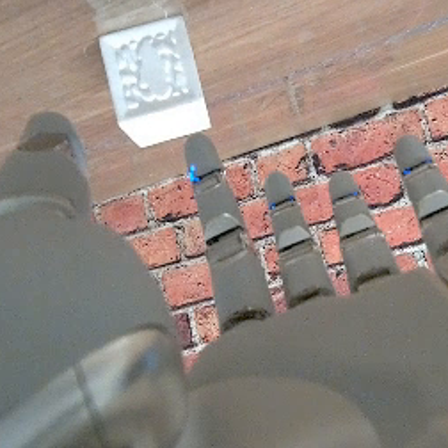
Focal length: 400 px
Prompt: Along the viewing direction, how far away is the small white block at <146, 50>?
Response: The depth is 239mm.

Prompt: Do you know how wide the small white block at <146, 50> is?
Response: 53mm or so.

